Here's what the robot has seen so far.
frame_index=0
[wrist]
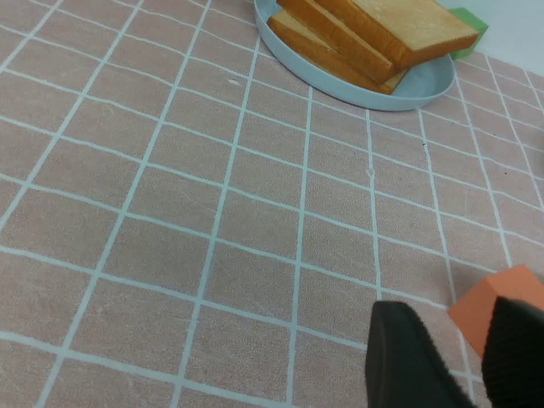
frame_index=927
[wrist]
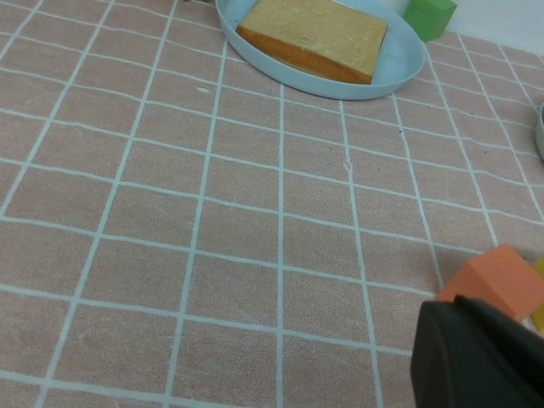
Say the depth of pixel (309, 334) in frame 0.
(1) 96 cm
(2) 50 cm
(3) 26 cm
3
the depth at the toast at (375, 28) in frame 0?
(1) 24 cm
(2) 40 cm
2
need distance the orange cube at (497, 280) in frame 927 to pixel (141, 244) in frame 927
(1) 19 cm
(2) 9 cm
1
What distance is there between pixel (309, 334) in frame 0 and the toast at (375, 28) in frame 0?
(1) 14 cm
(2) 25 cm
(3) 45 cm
2
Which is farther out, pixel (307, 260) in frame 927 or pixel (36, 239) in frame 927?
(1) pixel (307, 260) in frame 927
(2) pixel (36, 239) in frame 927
1
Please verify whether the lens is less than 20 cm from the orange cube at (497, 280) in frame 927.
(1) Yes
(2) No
2
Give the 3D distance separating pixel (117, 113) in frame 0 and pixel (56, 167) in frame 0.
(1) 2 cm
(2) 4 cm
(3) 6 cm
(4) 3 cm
3
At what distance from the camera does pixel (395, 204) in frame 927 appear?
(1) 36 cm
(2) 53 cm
1
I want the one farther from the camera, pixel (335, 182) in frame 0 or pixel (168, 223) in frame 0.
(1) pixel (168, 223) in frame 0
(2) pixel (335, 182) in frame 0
2
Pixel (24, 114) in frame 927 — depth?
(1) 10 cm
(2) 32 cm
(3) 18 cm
2
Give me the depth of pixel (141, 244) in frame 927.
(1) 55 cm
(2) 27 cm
2
